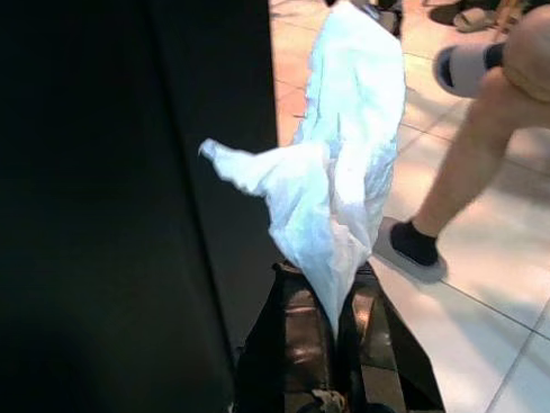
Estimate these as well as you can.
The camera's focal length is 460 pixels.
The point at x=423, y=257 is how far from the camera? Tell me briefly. The camera sees the point at x=423, y=257 at a depth of 101.6cm.
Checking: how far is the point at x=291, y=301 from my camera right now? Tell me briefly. The distance between the lens and the point at x=291, y=301 is 7.3cm.
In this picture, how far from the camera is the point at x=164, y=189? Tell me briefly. From where the picture was taken, the point at x=164, y=189 is about 46.3cm away.
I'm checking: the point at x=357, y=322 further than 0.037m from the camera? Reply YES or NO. YES.
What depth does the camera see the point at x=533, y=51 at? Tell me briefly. Looking through the camera, the point at x=533, y=51 is about 55.7cm away.
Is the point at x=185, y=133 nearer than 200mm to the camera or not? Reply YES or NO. NO.
